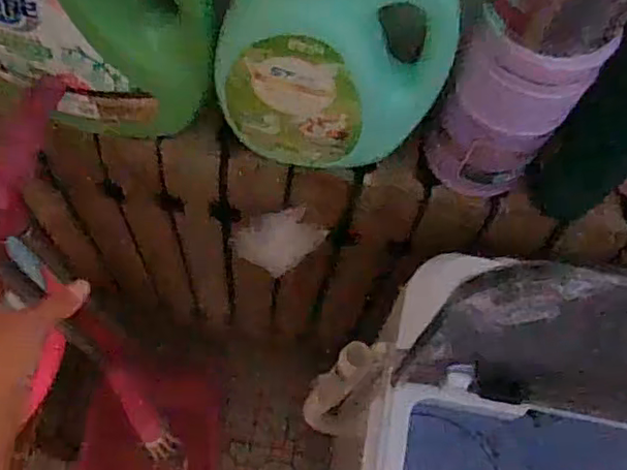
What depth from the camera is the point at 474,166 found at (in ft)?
1.701

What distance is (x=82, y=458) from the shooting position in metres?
1.065

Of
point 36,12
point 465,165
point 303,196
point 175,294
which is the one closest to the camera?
point 36,12

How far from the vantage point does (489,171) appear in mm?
515

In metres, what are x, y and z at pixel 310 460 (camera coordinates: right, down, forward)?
(-0.006, 0.420, 1.146)

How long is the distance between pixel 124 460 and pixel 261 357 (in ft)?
0.993

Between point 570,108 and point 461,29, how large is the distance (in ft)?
0.347

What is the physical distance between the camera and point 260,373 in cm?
114.9

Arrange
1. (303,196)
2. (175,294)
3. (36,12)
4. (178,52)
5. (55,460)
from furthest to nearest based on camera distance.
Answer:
(55,460) > (175,294) > (303,196) > (178,52) > (36,12)

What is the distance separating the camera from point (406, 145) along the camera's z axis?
533 millimetres

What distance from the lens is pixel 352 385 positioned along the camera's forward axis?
2.187 ft

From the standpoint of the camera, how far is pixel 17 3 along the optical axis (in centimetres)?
41.4

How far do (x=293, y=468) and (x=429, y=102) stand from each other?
0.847 meters

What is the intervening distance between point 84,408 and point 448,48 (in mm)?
925

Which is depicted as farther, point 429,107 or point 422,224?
point 422,224

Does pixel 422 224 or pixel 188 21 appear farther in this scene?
pixel 422 224

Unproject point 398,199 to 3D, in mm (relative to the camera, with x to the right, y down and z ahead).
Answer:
(78, -33, 575)

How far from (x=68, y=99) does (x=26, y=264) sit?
381 millimetres

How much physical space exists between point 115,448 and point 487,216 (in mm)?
830

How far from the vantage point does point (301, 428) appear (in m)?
1.155

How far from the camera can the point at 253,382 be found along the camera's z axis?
1.149m

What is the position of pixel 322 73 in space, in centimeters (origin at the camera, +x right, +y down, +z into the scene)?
(0.6, -11.3, 43.3)

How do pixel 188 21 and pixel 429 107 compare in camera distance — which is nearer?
pixel 188 21
